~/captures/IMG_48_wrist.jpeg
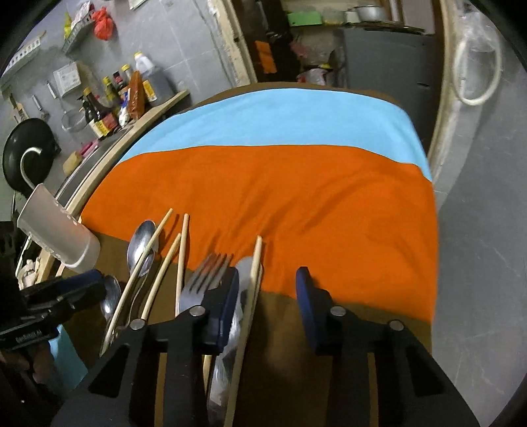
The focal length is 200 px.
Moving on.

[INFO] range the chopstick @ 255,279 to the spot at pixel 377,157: 16.0 cm.
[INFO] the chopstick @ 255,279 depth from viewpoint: 12.9 cm.
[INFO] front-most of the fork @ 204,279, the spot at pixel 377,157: The fork @ 204,279.
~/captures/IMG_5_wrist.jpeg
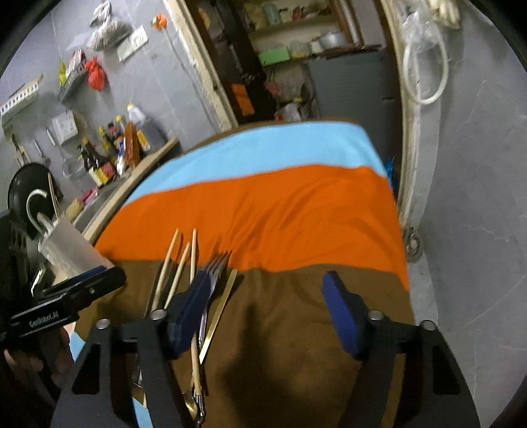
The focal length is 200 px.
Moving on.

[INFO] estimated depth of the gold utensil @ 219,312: 15.2 cm.
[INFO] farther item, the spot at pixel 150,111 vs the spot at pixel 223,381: The spot at pixel 150,111.
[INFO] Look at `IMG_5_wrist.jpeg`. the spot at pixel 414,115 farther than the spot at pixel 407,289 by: 37.0 cm.
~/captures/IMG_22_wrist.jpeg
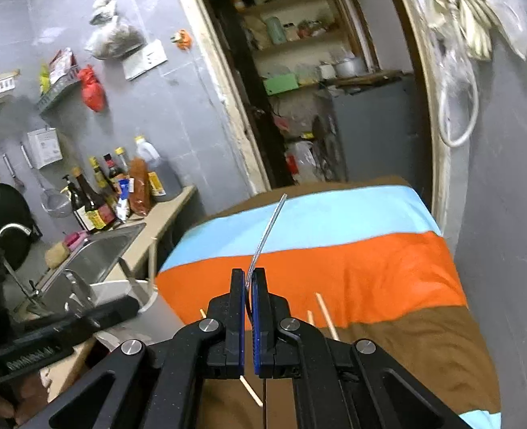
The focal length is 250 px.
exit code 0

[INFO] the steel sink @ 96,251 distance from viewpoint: 77.1 cm.
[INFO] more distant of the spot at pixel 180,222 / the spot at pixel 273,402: The spot at pixel 180,222.
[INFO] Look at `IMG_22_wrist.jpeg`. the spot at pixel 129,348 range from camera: 5.7 cm.
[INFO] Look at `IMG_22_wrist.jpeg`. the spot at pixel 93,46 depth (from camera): 53.1 cm.
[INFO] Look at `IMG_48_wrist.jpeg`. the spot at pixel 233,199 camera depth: 18.0 cm.
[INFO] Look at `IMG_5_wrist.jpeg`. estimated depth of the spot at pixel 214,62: 59.0 cm.
